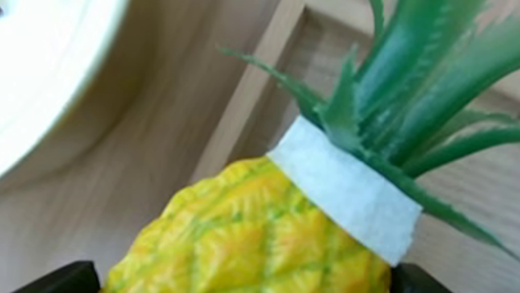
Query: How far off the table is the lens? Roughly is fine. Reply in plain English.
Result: It's 185 mm up.
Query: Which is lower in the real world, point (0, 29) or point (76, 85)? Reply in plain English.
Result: Point (0, 29) is lower.
